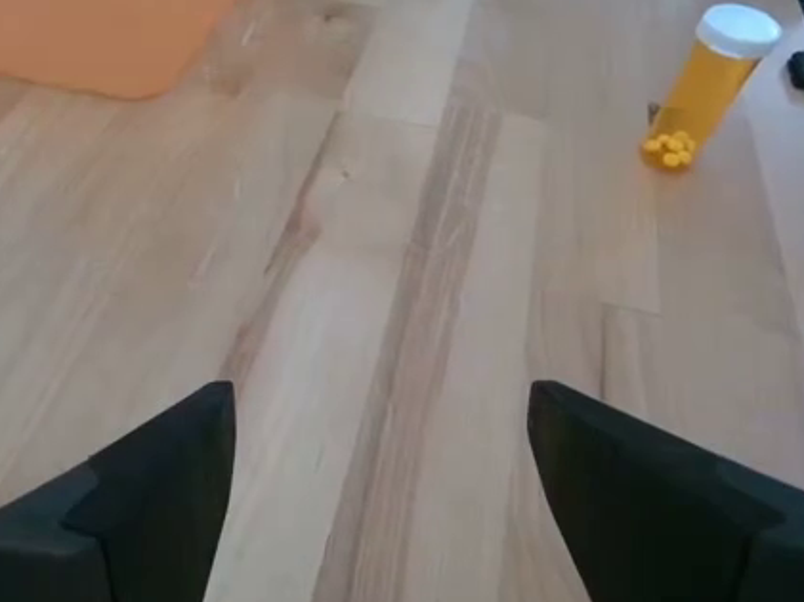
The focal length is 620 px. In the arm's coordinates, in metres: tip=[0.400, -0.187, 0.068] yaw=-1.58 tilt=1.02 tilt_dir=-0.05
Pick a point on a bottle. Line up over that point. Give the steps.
Bottle: pixel (738, 31)
Spot straight below the gripper: (347, 542)
Gap right in the picture ≈ 0.138 m
Gap up in the picture ≈ 0.161 m
Picture right, in the arm's axes = (cos(yaw), sin(yaw)) = (cos(-1.58), sin(-1.58)) = (-0.009, -1.000)
Picture up, in the arm's axes = (-sin(yaw), cos(yaw)) = (1.000, -0.009)
Move = gap right × picture right + gap up × picture up = 0.138 × (-0.009, -1.000) + 0.161 × (1.000, -0.009) = (0.160, -0.139) m
Goal = tip + move = (0.400, -0.187) + (0.160, -0.139) = (0.560, -0.326) m
Distance to move = √(0.160² + (-0.139)²) = 0.212 m
Lined up already (within 0.02 m)? 0.212 ≥ 0.02, so no
